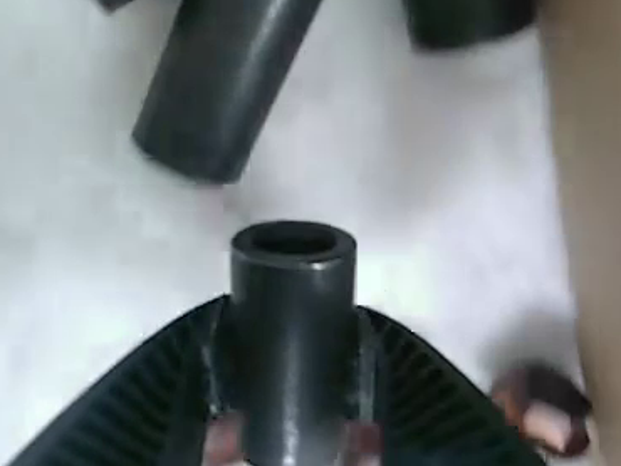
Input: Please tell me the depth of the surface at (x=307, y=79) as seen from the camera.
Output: ~12.0 cm.
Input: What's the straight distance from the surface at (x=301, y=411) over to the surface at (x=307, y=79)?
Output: ~5.2 cm.
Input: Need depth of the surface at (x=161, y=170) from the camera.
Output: ~12.6 cm.
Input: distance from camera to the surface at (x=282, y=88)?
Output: ~12.1 cm.
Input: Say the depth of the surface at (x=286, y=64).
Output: ~10.6 cm.
